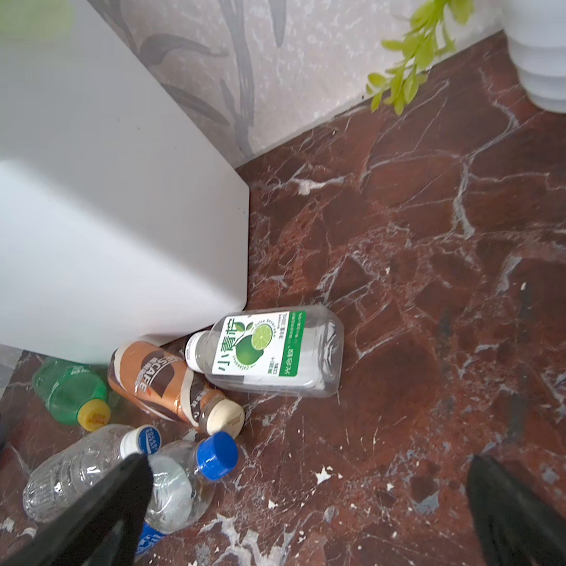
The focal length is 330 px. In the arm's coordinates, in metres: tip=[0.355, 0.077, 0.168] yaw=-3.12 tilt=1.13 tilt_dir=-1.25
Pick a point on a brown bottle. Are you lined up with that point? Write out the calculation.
Brown bottle: pixel (154, 382)
Where the gripper would land if lowered vertically: (431, 490)
Gap right in the picture ≈ -0.229 m
Gap up in the picture ≈ 0.088 m
Picture right, in the arm's axes = (cos(yaw), sin(yaw)) = (cos(-3.12), sin(-3.12)) = (-1.000, -0.022)
Picture up, in the arm's axes = (-sin(yaw), cos(yaw)) = (0.022, -1.000)
Move = gap right × picture right + gap up × picture up = -0.229 × (-1.000, -0.022) + 0.088 × (0.022, -1.000) = (0.231, -0.083) m
Target = tip + move = (0.355, 0.077) + (0.231, -0.083) = (0.586, -0.006) m
Distance to move = √(0.231² + (-0.083)²) = 0.245 m
Lined up (within 0.02 m)? 0.245 ≥ 0.02, so no
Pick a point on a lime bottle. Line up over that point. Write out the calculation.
Lime bottle: pixel (269, 352)
Where the gripper would land if lowered vertically: (431, 490)
Gap right in the picture ≈ -0.103 m
Gap up in the picture ≈ 0.094 m
Picture right, in the arm's axes = (cos(yaw), sin(yaw)) = (cos(-3.12), sin(-3.12)) = (-1.000, -0.022)
Picture up, in the arm's axes = (-sin(yaw), cos(yaw)) = (0.022, -1.000)
Move = gap right × picture right + gap up × picture up = -0.103 × (-1.000, -0.022) + 0.094 × (0.022, -1.000) = (0.105, -0.092) m
Target = tip + move = (0.355, 0.077) + (0.105, -0.092) = (0.460, -0.015) m
Distance to move = √(0.105² + (-0.092)²) = 0.140 m
Lined up to begin with (within 0.02 m)? 0.140 ≥ 0.02, so no
